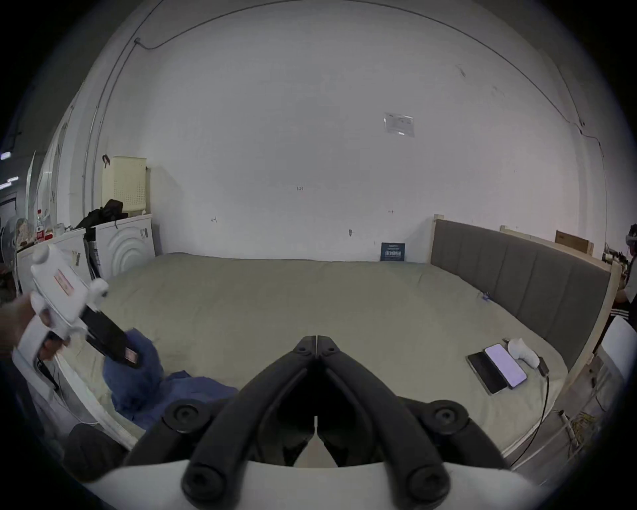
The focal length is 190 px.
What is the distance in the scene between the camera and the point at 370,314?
1.944 feet

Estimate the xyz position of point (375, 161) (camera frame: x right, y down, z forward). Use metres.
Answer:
(0.374, -0.621, 1.110)

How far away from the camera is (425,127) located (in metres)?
1.02

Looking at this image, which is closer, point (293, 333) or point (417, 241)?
point (293, 333)

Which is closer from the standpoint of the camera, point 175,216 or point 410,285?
point 410,285

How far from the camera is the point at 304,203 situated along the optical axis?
1.19 meters

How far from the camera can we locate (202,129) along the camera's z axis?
1.04m

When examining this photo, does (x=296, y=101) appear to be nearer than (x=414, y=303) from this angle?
No

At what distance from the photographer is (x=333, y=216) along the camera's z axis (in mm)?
1210

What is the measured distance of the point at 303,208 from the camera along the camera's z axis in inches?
47.22

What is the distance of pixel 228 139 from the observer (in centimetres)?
107.4

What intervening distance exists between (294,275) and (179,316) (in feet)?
1.84

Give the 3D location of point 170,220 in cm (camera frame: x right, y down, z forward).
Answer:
(-123.4, -28.7, 123.6)

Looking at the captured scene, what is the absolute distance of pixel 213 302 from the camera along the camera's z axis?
61.3 cm

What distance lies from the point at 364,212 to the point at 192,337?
1140mm

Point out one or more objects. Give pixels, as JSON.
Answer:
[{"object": "grey headboard", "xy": [517, 273]}, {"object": "shirt", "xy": [145, 379]}]

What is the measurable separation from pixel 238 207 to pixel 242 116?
0.68 m

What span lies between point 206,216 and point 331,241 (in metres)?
0.94
